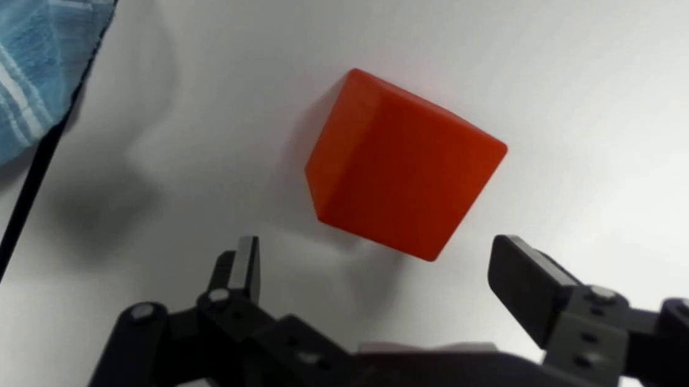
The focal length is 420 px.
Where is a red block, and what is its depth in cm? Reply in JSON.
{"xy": [405, 167], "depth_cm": 14.0}
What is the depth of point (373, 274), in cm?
21.8
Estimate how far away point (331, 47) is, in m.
0.17
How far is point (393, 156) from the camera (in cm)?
13.8
